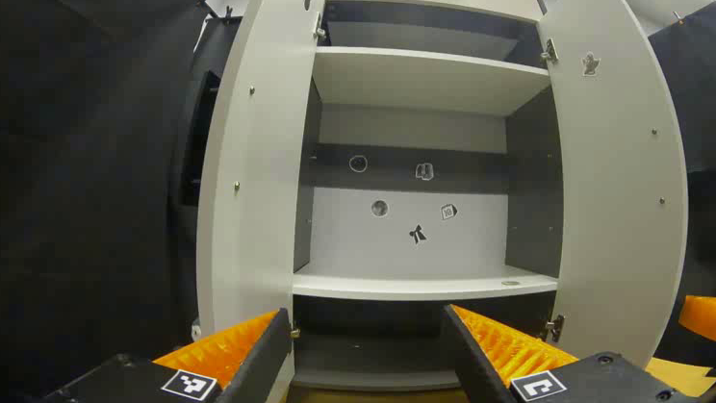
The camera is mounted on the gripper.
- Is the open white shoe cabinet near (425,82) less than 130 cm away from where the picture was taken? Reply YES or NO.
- YES
